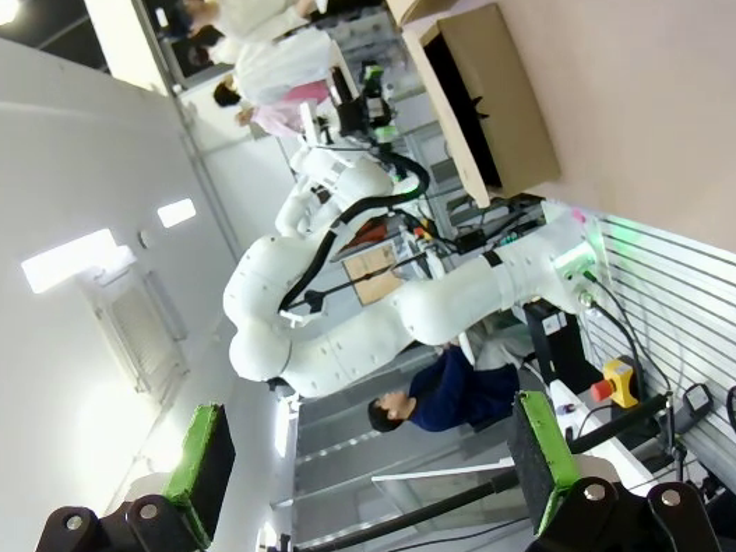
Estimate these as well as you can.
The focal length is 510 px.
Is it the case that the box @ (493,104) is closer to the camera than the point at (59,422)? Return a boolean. True
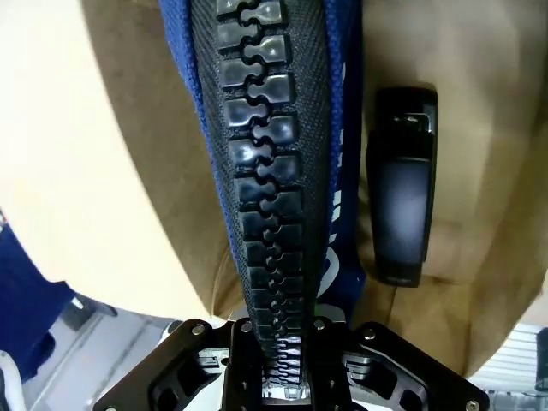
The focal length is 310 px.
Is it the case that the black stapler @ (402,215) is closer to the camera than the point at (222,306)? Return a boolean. True
